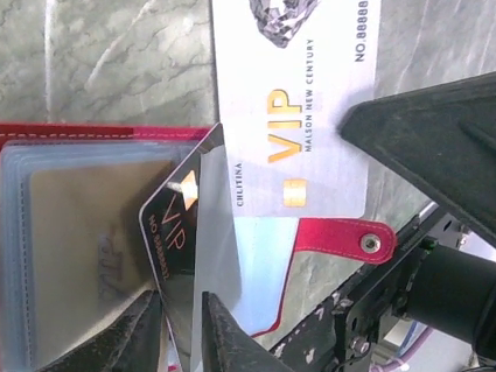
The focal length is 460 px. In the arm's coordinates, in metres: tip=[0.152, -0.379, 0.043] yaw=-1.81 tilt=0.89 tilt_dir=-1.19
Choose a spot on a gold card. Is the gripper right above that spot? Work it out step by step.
Gold card: at (91, 268)
Where the gripper would land: (173, 291)
Offset right in the picture ≈ -0.024 m
Offset up in the picture ≈ 0.014 m
Picture right, in the arm's axes = (cos(yaw), sin(yaw)) = (cos(-1.81), sin(-1.81)) = (-0.237, -0.972)
Picture up, in the arm's axes = (-sin(yaw), cos(yaw)) = (0.972, -0.237)
Move = offset right × picture right + offset up × picture up = -0.024 × (-0.237, -0.972) + 0.014 × (0.972, -0.237) = (0.019, 0.020) m
Target = tip + move = (0.152, -0.379) + (0.019, 0.020) = (0.171, -0.359) m
Length of the move = √(0.019² + 0.020²) = 0.028 m
Lined up (within 0.02 m)? 0.028 ≥ 0.02, so no
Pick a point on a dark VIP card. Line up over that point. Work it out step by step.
Dark VIP card: at (169, 210)
Where the gripper would land: (173, 291)
Offset right in the picture ≈ 0.000 m
Offset up in the picture ≈ 0.030 m
Picture right, in the arm's axes = (cos(yaw), sin(yaw)) = (cos(-1.81), sin(-1.81)) = (-0.237, -0.972)
Picture up, in the arm's axes = (-sin(yaw), cos(yaw)) = (0.972, -0.237)
Move = offset right × picture right + offset up × picture up = 0.000 × (-0.237, -0.972) + 0.030 × (0.972, -0.237) = (0.029, -0.007) m
Target = tip + move = (0.152, -0.379) + (0.029, -0.007) = (0.181, -0.386) m
Length of the move = √(0.029² + (-0.007)²) = 0.030 m
Lined up already (within 0.02 m)? 0.030 ≥ 0.02, so no
